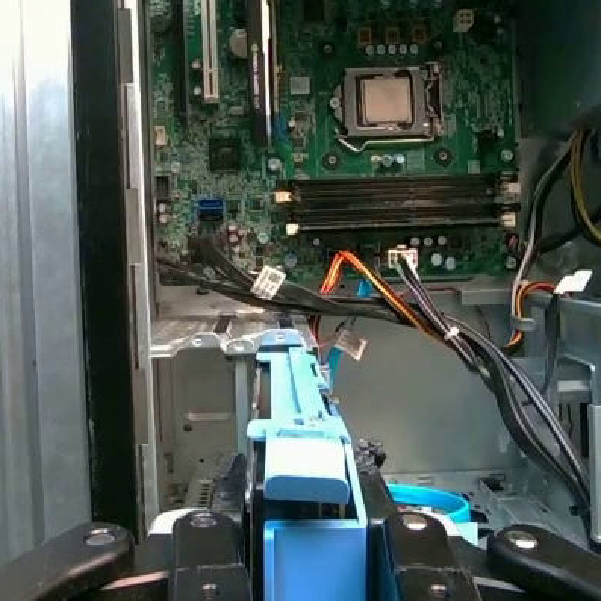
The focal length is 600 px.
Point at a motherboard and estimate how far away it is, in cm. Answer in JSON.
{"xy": [330, 90], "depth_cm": 40.1}
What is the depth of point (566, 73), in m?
0.348
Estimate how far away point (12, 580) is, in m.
0.092
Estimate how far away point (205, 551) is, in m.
0.101
